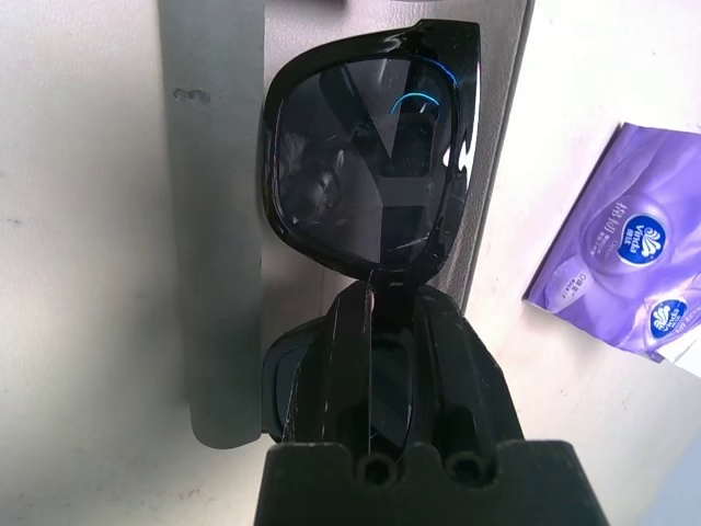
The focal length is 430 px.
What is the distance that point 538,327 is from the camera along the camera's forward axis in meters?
0.295

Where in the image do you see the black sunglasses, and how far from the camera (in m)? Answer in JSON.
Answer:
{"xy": [368, 152], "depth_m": 0.108}

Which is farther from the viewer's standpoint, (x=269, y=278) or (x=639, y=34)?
(x=639, y=34)

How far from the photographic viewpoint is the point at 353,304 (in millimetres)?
110

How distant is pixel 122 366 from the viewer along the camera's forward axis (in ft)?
0.478

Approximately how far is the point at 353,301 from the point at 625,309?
0.182 meters

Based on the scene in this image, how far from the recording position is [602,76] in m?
0.222

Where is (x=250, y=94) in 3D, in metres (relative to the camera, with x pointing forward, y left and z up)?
(0.107, 0.023, 0.041)

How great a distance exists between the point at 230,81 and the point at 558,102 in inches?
6.82

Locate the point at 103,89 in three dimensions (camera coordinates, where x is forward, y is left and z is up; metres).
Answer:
(0.112, 0.062, 0.045)

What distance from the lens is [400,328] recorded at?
12.2 centimetres

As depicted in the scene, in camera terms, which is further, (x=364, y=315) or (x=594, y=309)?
(x=594, y=309)

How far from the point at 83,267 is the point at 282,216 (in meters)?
0.063

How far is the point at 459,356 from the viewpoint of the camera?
89mm

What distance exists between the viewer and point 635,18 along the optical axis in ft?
0.711

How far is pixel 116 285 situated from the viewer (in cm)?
13.4

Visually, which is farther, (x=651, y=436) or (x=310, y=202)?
(x=651, y=436)

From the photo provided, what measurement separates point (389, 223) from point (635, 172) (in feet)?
0.621
